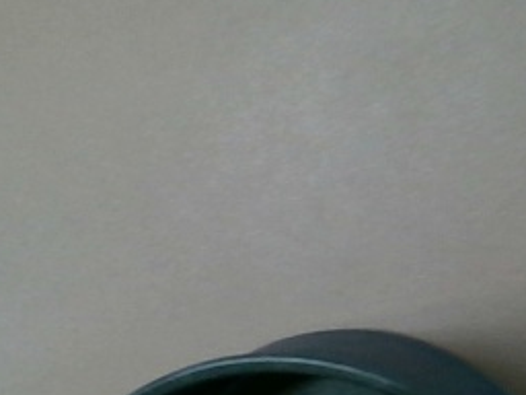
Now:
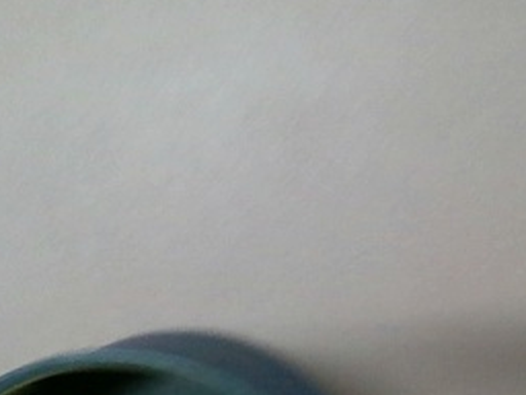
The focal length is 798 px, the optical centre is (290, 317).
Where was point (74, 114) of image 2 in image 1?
[160, 114]
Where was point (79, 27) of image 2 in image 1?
[149, 20]
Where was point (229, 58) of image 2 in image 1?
[315, 13]
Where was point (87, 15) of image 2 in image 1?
[155, 4]
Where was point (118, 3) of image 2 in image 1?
out of view
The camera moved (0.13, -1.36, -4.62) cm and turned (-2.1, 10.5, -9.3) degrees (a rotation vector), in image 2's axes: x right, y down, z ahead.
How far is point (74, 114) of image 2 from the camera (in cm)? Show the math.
Same point in image 1: (160, 114)
Lens distortion: small
With the camera's turn undone = (160, 114) rotated by (2.1, -10.5, 9.3) degrees = (42, 41)
Parallax in y = 41 - 114 = -73 px
Pixels from centre = 41 - 317 = -276 px
Depth = (focal length * move down - pixels from centre * move ahead) / parallax = (798 * (-1.36) - (-276) * (-4.62)) / (-73) = (-1085.28 - 1275.12) / (-73) = -2360.4 / (-73) = 32.3 cm
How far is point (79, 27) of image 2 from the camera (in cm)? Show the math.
Same point in image 1: (149, 20)
Lens distortion: small
With the camera's turn undone = (149, 20) rotated by (2.1, -10.5, 9.3) degrees = (45, -61)
Parallax in y = -61 - 27 = -88 px
Pixels from centre = -61 - 317 = -378 px
Depth = (focal length * move down - pixels from centre * move ahead) / parallax = (798 * (-1.36) - (-378) * (-4.62)) / (-88) = (-1085.28 - 1746.36) / (-88) = -2831.64 / (-88) = 32.2 cm
